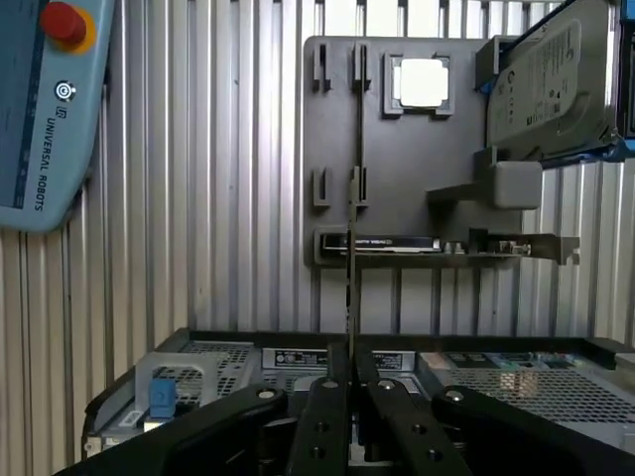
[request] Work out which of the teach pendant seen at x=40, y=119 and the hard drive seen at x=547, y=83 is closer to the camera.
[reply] hard drive
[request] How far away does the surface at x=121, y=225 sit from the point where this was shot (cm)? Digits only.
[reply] 36.8
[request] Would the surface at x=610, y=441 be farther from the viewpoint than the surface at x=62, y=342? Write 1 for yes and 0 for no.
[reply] 0
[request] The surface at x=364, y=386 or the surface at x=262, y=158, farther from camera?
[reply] surface at x=262, y=158
